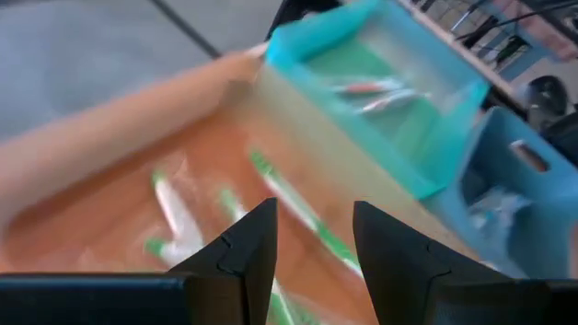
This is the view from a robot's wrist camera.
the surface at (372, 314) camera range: 208 mm
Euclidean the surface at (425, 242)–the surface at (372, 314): 164 mm
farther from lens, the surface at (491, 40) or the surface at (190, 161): The surface at (491, 40)
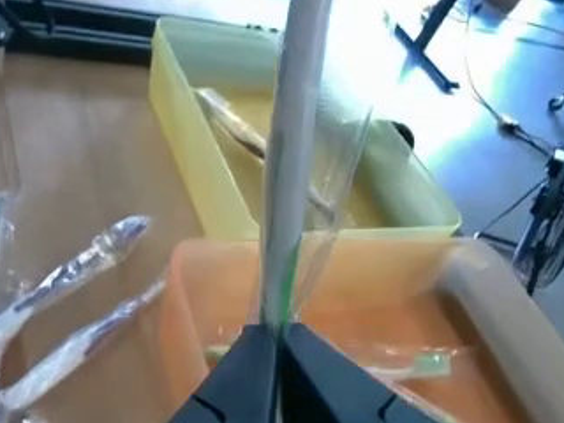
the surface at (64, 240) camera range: 361 mm
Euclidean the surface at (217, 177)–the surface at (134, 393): 153 mm
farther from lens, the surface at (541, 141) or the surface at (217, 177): The surface at (541, 141)
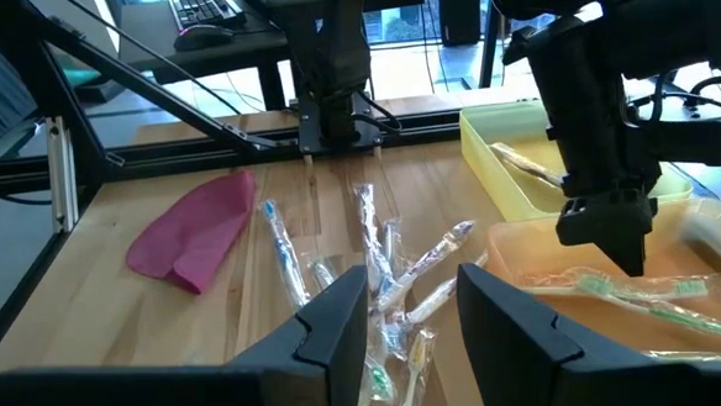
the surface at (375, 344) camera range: 345 mm
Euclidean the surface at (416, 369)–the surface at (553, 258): 192 mm
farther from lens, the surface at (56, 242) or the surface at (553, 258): The surface at (56, 242)
